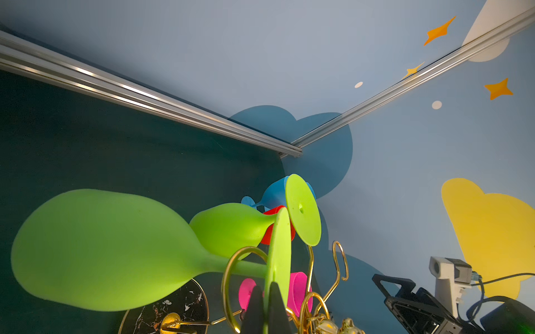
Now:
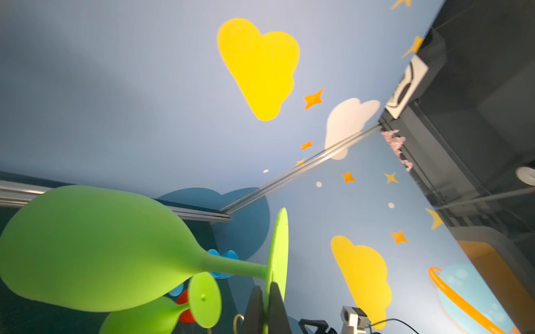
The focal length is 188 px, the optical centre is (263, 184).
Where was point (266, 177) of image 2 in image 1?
[358, 98]
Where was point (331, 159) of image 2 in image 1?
[469, 62]
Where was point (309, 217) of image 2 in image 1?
[411, 152]
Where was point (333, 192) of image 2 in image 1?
[461, 116]
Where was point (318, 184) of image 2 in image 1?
[437, 104]
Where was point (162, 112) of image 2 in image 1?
out of view
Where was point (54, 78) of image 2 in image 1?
out of view
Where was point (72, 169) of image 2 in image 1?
[146, 58]
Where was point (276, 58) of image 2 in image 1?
out of view
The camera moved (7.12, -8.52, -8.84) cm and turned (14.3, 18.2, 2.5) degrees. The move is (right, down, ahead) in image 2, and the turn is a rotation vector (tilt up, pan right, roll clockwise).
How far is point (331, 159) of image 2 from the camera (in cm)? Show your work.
Match in image 1: (469, 62)
Lens distortion: small, but non-square pixels can throw off triangulation
Estimated depth: about 89.8 cm
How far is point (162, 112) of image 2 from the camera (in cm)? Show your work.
Match in image 1: out of view, so can't triangulate
Estimated depth: about 34.7 cm
